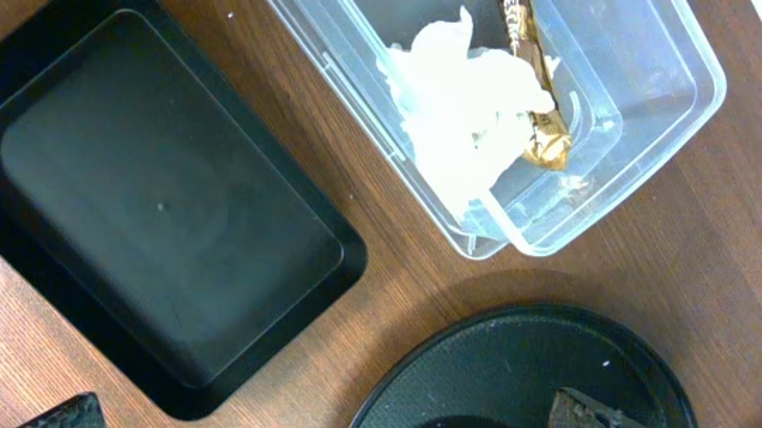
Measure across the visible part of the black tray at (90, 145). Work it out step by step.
Real size ~ 19.6 cm
Edge pixels: (36, 285), (241, 100)
Size in pixels = sqrt((241 - 36)**2 + (285 - 100)**2) = 276 px
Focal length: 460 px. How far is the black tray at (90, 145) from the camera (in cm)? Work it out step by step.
Distance = focal length * real size / size in pixels = 460 * 19.6 / 276 = 32.7 cm
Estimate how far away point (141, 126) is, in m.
0.339
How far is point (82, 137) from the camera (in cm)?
33.2
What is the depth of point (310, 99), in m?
0.360
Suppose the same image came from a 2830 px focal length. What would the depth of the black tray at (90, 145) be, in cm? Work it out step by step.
Distance = focal length * real size / size in pixels = 2830 * 19.6 / 276 = 201.0 cm
